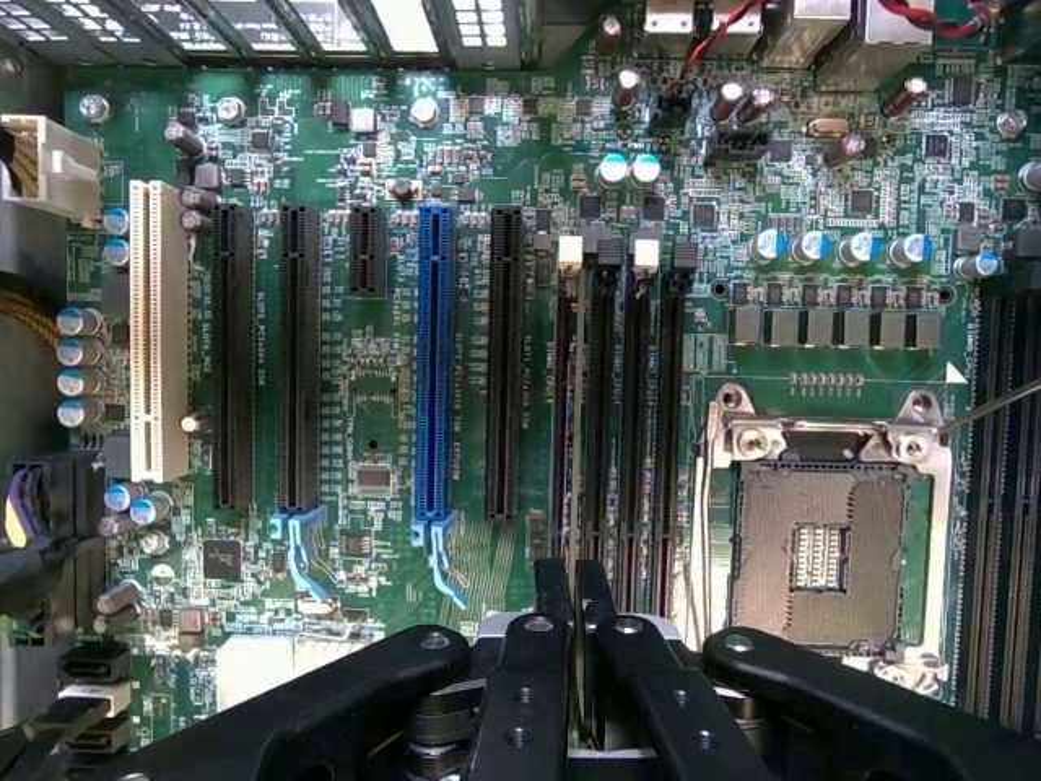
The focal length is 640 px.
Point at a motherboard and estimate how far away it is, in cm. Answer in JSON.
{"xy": [443, 332], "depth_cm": 18.5}
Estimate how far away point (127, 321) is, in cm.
19.5
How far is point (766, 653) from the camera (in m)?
0.103
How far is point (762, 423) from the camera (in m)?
0.187
